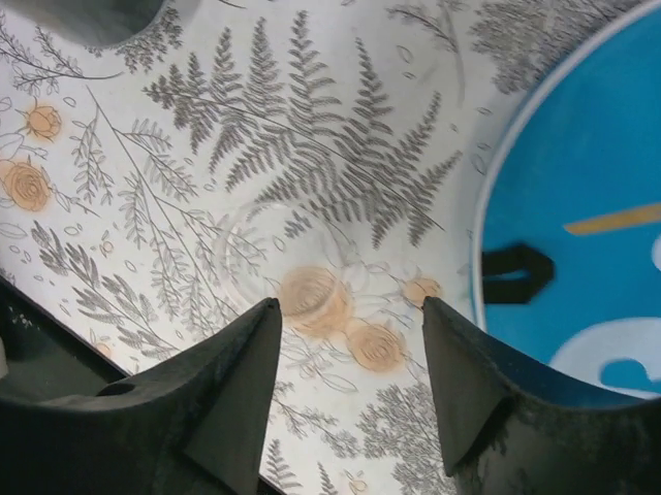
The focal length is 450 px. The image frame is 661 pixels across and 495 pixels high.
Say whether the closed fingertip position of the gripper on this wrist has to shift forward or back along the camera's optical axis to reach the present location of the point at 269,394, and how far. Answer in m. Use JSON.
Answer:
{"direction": "back", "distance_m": 0.018}

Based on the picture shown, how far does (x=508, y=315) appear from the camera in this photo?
0.639ft

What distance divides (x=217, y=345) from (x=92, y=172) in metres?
0.189

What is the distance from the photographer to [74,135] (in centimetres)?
24.4

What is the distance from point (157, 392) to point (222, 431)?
0.067ft

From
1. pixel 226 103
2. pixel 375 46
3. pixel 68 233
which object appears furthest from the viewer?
pixel 68 233

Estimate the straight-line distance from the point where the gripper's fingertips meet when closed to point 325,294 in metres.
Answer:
0.086

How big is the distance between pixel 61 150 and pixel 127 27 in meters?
0.076

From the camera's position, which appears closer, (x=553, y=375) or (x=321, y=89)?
(x=553, y=375)

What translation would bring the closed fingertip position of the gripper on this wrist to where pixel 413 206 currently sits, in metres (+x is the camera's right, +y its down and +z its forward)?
(0.033, -0.040, 0.065)

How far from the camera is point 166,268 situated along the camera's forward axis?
25.2cm

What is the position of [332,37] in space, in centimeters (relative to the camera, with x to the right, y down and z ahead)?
(0.1, -9.6, 20.4)

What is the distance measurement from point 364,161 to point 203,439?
0.525ft

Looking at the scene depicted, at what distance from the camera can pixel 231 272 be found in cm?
24.4

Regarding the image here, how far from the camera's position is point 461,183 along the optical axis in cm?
20.6

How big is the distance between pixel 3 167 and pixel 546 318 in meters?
0.297

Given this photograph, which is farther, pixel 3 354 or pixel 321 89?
pixel 3 354

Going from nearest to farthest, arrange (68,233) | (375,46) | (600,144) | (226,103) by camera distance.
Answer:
1. (600,144)
2. (375,46)
3. (226,103)
4. (68,233)

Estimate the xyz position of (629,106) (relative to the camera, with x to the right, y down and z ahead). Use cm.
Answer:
(11.8, -5.6, 16.9)

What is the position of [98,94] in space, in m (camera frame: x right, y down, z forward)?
(-0.119, -0.079, 0.236)

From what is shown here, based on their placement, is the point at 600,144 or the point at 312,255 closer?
the point at 600,144

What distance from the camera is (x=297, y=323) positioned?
242mm

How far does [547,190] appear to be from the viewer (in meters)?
0.179

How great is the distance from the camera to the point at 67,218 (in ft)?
0.846

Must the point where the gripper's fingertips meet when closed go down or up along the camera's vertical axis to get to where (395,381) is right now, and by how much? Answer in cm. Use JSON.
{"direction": "down", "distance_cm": 5.2}

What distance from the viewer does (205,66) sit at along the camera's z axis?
0.220 meters

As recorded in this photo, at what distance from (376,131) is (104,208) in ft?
0.508
